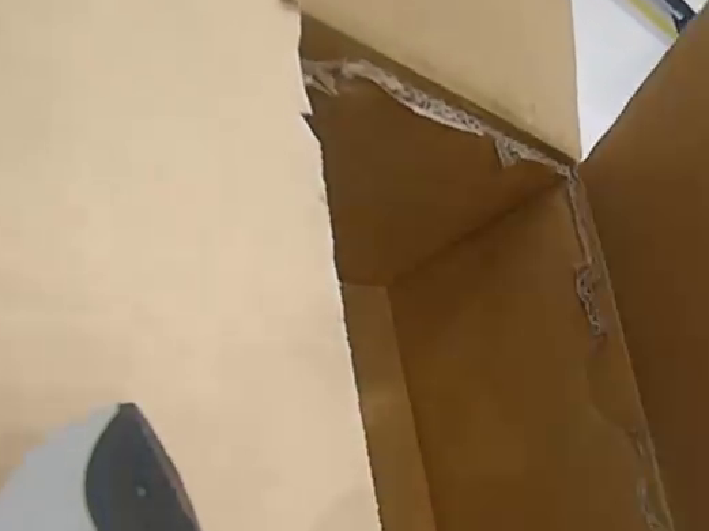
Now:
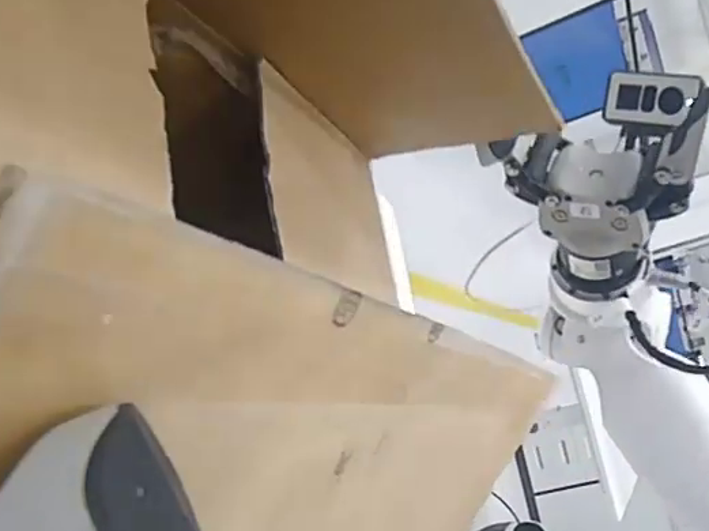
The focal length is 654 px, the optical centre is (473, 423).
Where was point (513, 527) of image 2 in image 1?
out of view
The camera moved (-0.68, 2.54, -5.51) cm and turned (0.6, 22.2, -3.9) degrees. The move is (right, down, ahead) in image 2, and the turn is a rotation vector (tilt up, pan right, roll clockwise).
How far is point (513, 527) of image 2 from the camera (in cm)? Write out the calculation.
Same point in image 1: out of view, so can't triangulate
Depth by eye ≈ 206.1 cm
